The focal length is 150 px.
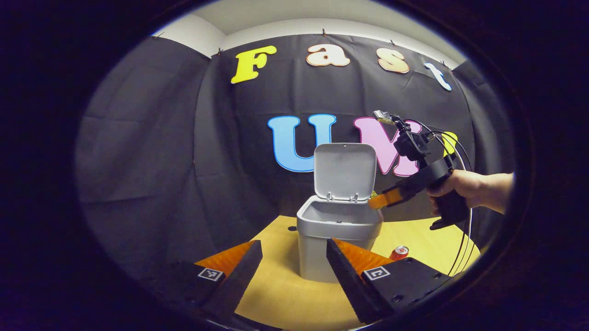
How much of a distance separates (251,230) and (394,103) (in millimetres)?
1266

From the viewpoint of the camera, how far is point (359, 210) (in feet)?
1.445

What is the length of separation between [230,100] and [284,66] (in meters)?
0.387

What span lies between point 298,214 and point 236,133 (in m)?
0.663

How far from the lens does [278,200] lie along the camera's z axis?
0.823 m

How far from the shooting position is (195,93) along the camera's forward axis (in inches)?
23.31

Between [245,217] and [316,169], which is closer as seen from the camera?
[316,169]

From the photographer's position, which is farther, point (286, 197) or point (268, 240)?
point (286, 197)

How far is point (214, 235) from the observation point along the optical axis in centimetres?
75.4

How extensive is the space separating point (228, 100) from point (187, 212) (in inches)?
30.43

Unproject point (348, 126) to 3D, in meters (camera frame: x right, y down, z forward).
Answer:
(0.252, -0.231, 0.630)

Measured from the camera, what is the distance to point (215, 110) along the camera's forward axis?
729 millimetres

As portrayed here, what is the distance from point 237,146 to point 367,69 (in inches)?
34.50

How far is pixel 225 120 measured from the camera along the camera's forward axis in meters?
0.771

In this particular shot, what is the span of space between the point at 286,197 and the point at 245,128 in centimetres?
49.5

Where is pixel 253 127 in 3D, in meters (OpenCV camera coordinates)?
(-0.218, -0.256, 0.740)

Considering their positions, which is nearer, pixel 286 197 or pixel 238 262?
pixel 238 262

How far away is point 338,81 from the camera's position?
1.886 feet

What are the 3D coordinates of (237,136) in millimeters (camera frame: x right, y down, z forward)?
(-329, -217, 781)

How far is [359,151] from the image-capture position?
0.423 meters

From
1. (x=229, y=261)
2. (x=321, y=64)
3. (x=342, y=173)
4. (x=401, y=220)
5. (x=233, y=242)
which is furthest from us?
(x=233, y=242)

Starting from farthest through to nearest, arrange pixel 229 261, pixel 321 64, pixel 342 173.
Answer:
pixel 321 64, pixel 342 173, pixel 229 261

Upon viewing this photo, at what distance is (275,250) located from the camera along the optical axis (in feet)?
1.751
